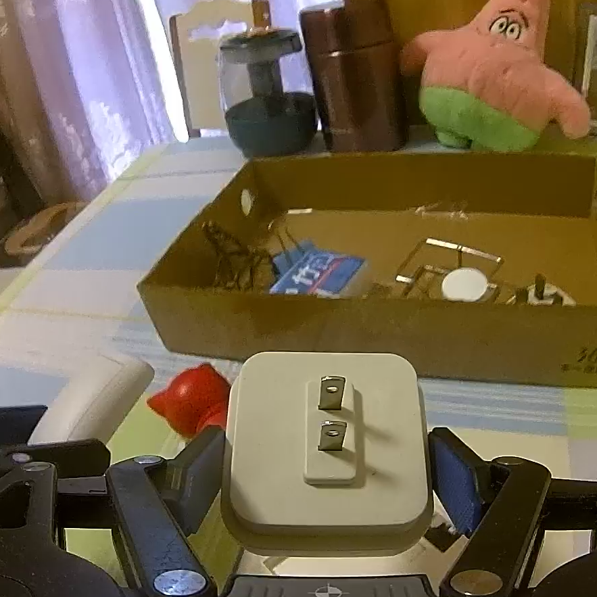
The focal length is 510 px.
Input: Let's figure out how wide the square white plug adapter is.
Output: approximately 4.9 centimetres
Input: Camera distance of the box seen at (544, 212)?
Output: approximately 43.5 centimetres
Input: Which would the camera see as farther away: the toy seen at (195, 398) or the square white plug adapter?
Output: the toy
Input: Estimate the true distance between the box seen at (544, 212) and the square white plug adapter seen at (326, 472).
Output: approximately 40.1 centimetres
